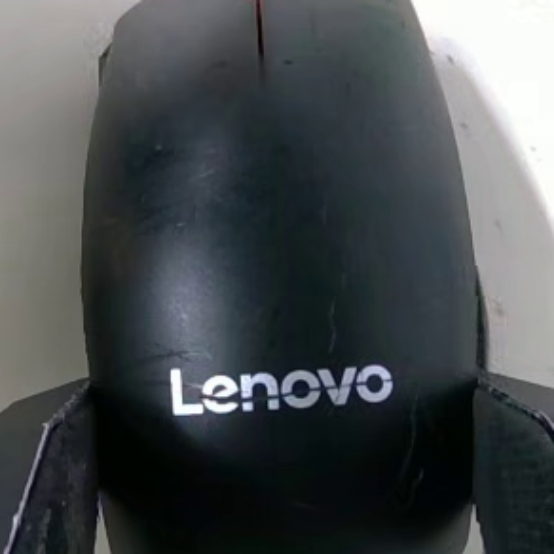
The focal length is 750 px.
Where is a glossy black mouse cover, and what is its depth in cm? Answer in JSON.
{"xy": [277, 260], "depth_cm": 8.9}
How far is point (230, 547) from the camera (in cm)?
8.7
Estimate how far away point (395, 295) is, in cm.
8.9
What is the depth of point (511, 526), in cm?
8.1
